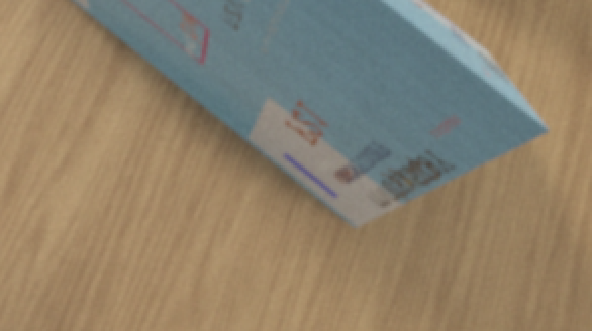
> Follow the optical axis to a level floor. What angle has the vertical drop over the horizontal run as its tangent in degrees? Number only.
75
